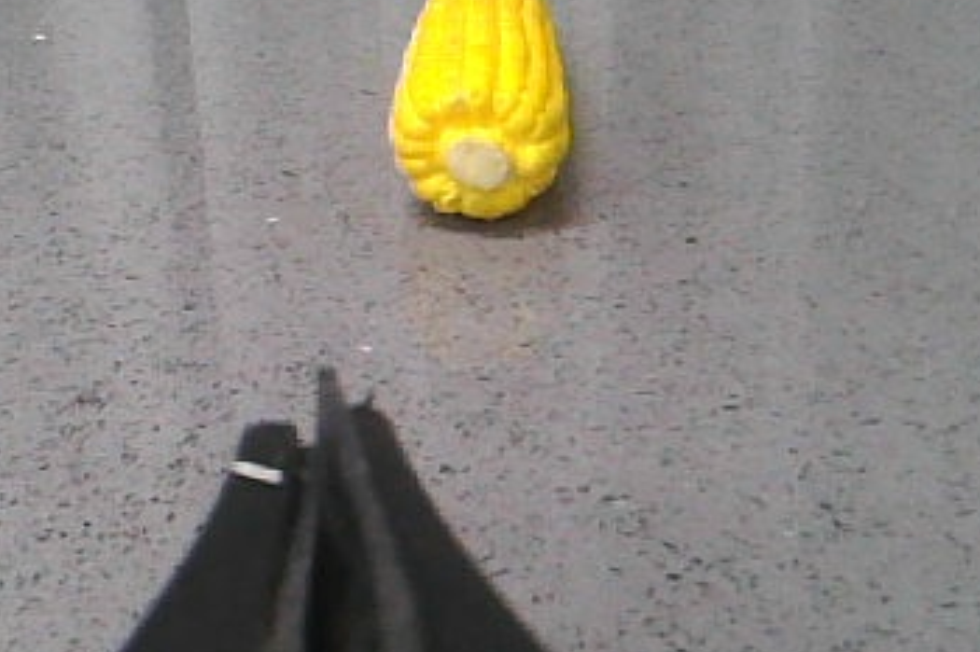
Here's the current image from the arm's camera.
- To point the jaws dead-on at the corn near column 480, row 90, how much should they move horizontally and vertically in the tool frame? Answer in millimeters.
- right 45 mm / down 46 mm
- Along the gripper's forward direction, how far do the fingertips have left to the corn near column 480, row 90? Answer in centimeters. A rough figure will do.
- 26 cm
